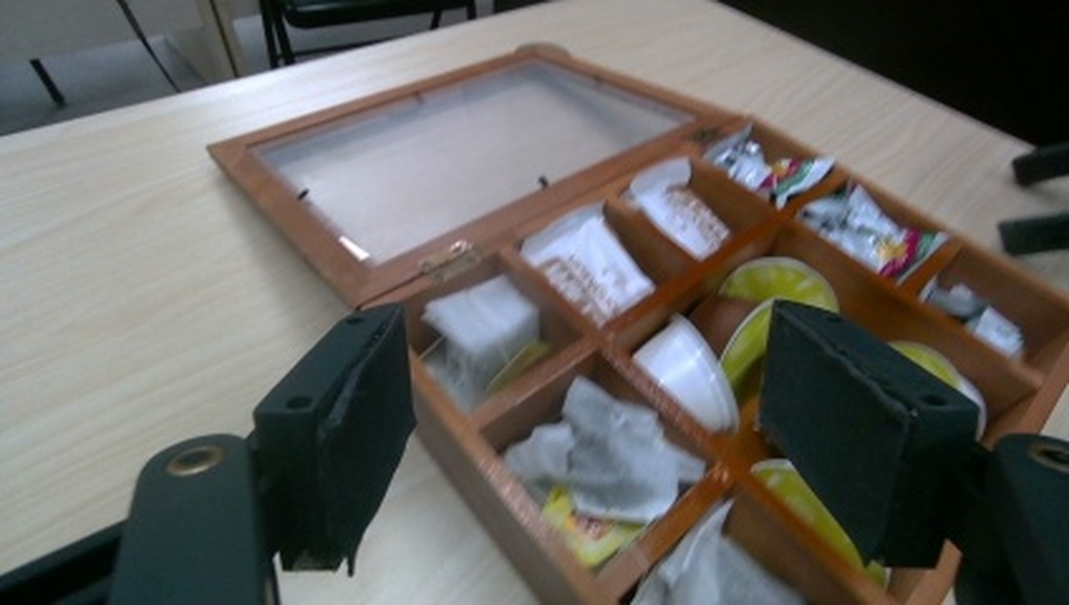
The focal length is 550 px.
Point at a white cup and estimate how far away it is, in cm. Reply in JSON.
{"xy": [687, 371], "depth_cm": 20.7}
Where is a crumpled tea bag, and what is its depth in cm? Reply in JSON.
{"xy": [606, 460], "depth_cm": 17.9}
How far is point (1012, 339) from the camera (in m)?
0.248
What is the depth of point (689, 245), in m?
0.259
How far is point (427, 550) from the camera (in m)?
0.202
